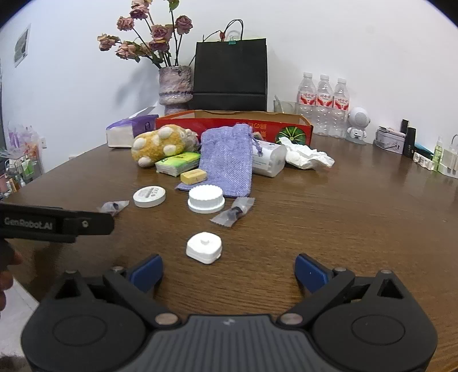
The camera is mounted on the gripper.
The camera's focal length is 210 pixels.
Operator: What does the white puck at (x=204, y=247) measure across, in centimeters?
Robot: It measures about 2.9 cm.
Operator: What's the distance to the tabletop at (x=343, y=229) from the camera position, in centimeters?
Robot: Its depth is about 20.3 cm.
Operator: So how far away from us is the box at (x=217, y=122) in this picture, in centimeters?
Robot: Looks like 39.4 cm.
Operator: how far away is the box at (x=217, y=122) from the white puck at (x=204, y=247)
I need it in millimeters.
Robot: ~301 mm
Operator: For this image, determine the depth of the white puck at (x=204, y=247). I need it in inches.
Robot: About 6.6 in.
